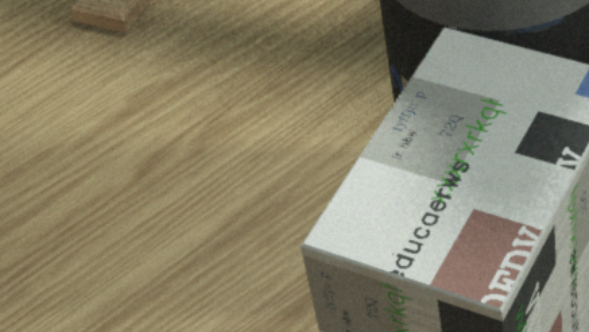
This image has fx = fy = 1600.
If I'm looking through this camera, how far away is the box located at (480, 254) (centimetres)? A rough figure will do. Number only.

45

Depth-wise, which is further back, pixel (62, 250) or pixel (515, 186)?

pixel (62, 250)

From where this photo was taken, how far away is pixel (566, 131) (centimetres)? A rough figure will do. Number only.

48

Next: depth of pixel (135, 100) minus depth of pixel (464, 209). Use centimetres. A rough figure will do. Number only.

29

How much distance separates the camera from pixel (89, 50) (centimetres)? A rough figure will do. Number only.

78

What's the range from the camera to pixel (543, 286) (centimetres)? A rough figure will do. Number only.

47

